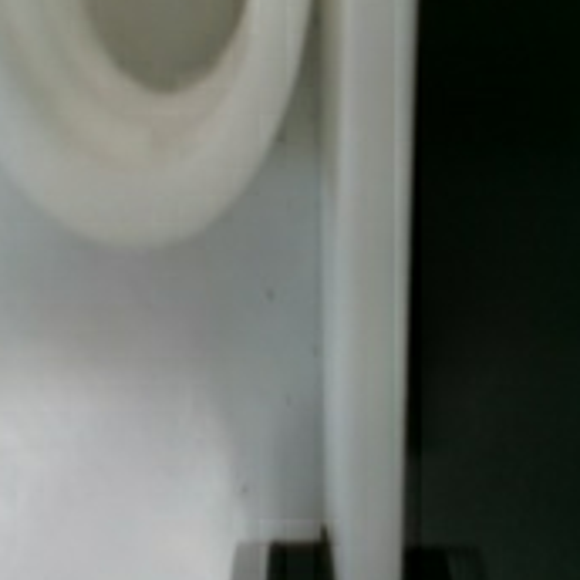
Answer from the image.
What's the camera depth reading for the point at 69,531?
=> 11.4 centimeters
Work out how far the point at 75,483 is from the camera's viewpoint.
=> 11.2 centimeters
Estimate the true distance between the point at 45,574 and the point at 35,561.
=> 0.3 centimeters
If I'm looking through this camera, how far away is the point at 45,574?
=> 11.5 centimeters
